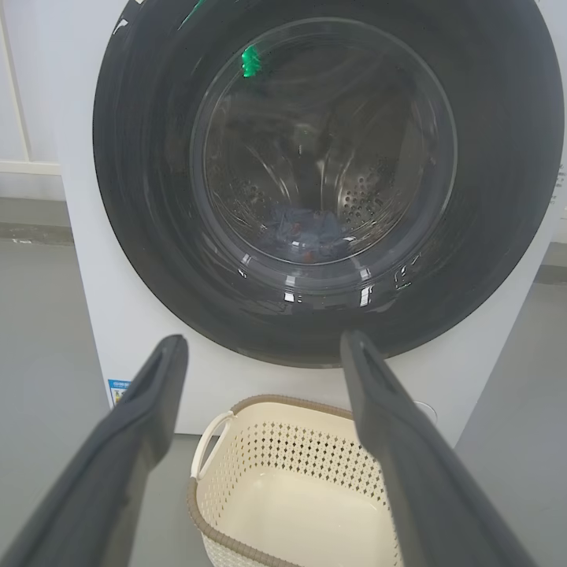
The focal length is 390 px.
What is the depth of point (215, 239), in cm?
48.7
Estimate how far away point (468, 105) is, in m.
0.378
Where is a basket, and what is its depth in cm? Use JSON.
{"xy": [287, 497], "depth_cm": 57.5}
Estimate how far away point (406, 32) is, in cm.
35.5
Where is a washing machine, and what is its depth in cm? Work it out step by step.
Position in the image: (323, 148)
Opposite edges: (71, 221), (556, 221)
Size in the image = 556 - 71 = 485 px
Physical size: about 58.4 cm
Depth = focal length * physical size / size in the image = 390 * 58.4 / 485 = 47.0 cm
